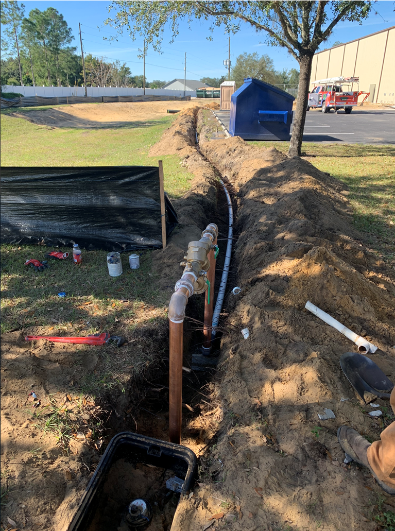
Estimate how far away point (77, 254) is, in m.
5.309
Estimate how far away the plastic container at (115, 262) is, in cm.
493.4
